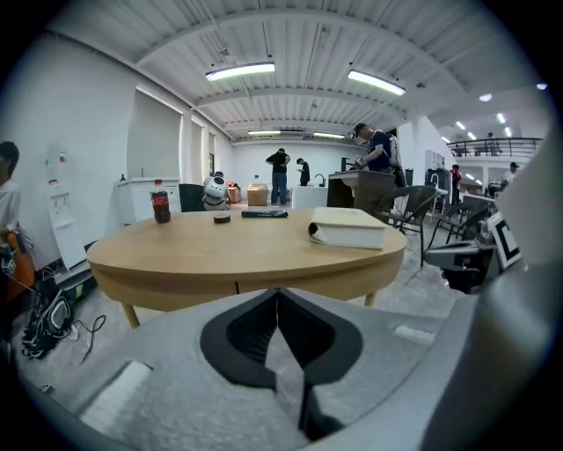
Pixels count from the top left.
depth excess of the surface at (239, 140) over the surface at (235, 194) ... 2.6 feet
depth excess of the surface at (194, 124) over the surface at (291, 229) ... 8.7 feet
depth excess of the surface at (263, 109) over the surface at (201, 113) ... 1.8 feet
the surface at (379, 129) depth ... 10.8 feet
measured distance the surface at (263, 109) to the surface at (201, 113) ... 6.0 feet
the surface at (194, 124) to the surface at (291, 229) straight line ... 15.3 feet
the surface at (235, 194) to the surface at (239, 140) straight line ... 8.9 feet
